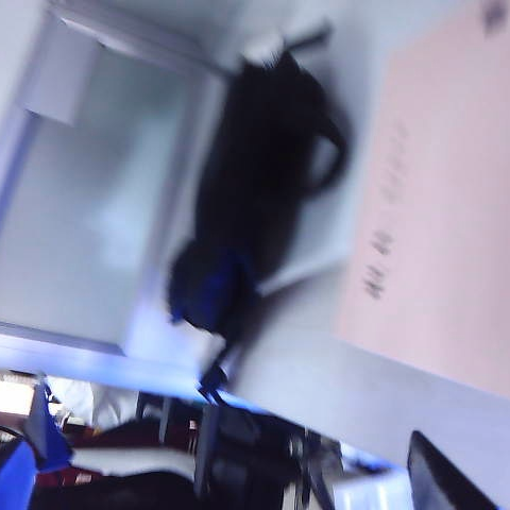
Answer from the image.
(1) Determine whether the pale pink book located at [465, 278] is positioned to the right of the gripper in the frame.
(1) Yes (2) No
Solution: (1)
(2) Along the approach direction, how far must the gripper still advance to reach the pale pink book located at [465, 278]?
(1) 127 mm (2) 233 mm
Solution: (1)
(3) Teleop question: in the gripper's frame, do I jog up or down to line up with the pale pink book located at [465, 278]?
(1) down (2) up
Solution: (1)
